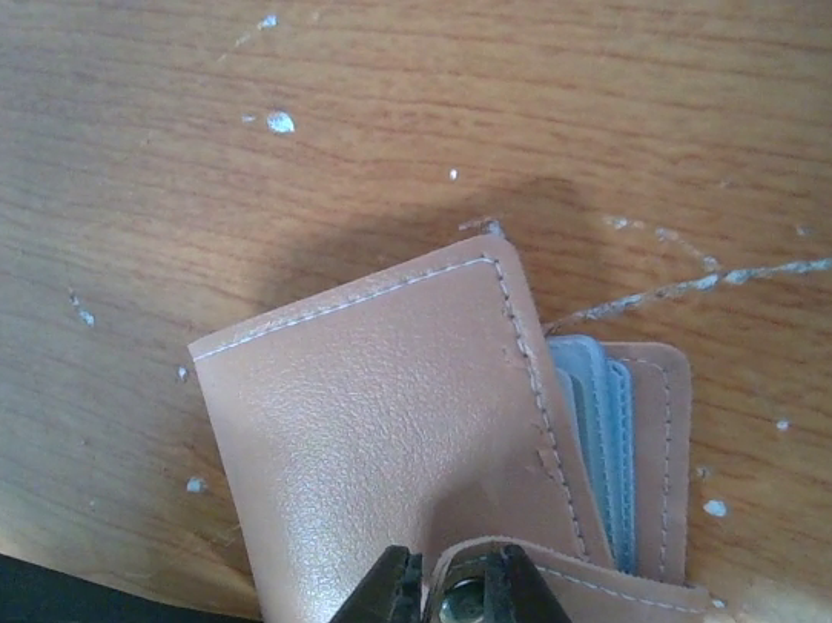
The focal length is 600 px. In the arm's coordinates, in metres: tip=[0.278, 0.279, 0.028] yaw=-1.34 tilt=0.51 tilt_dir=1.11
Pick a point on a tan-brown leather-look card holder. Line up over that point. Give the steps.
Tan-brown leather-look card holder: at (387, 410)
Spot straight below the gripper: (460, 570)
Gap right in the image ≈ -0.014 m
Gap up in the image ≈ 0.024 m
Image right, in the arm's axes = (cos(yaw), sin(yaw)) = (cos(-1.34), sin(-1.34)) = (0.229, -0.973)
Image up, in the arm's axes = (-sin(yaw), cos(yaw)) = (0.973, 0.229)
Move = gap right · image right + gap up · image up = -0.014 · (0.229, -0.973) + 0.024 · (0.973, 0.229) = (0.020, 0.019) m
New position = tip + move = (0.278, 0.279) + (0.020, 0.019) = (0.298, 0.298) m
Distance to move = √(0.020² + 0.019²) = 0.028 m
Lined up before the move (within 0.02 m)? 0.028 ≥ 0.02, so no
